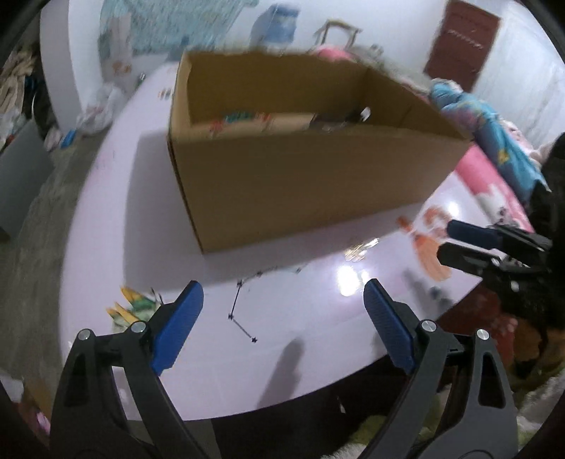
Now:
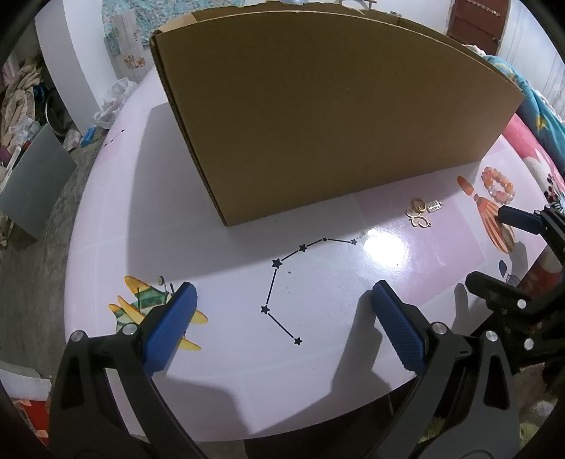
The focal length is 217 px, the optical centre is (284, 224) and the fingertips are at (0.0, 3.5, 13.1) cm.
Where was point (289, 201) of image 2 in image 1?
[251, 238]
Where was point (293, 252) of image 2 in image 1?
[252, 276]
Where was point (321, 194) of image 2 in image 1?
[276, 233]
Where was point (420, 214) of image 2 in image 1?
[356, 249]
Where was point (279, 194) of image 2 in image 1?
[244, 233]
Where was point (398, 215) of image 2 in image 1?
[336, 250]
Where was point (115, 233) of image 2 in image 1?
[111, 248]
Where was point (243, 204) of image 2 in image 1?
[217, 239]
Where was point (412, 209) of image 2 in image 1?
[349, 245]
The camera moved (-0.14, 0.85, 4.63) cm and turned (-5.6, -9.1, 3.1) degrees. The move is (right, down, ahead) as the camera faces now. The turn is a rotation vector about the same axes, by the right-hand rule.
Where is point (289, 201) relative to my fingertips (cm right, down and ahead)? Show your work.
Same point in image 1: (251, 238)
Lens distortion: small
Without the rotation = (251, 238) rotated by (5.6, 9.1, -3.1) degrees = (286, 218)
Parallax in y = 218 − 201 = 17 px
Pixels from centre = 218 − 224 = -6 px
Depth = (focal length × move down − pixels from centre × move ahead) / parallax = (217 × 0.85 − (-6) × 4.63) / 17 = (184.45 − (-27.78)) / 17 = 212.23 / 17 = 12.5 cm
Right of the camera = (x − centre x) × depth / focal length = (289 − 284) × 12.5 / 217 = 0.3 cm
Down from the camera = (y − centre y) × depth / focal length = (201 − 224) × 12.5 / 217 = -1.3 cm
Offset = (right, down, depth) − fingertips = (0.3, -1.3, 12.5) − (0.0, 3.5, 13.1) = (0.3, -4.8, -0.6) cm
Between the fingers? no
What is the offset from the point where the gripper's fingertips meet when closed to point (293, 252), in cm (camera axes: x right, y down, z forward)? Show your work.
Same point in image 1: (252, 276)
Lens distortion: small
Without the rotation = (252, 276) rotated by (5.6, 9.1, -3.1) degrees = (289, 254)
Parallax in x = 289 − 293 = -4 px, too small to triangulate
Estimated depth ≈ 12.6 cm
Right of the camera = (x − centre x) × depth / focal length = (293 − 284) × 12.6 / 217 = 0.5 cm
Down from the camera = (y − centre y) × depth / focal length = (252 − 224) × 12.6 / 217 = 1.6 cm
Offset = (right, down, depth) − fingertips = (0.5, 1.6, 12.6) − (0.0, 3.5, 13.1) = (0.5, -1.9, -0.5) cm
Between the fingers? no
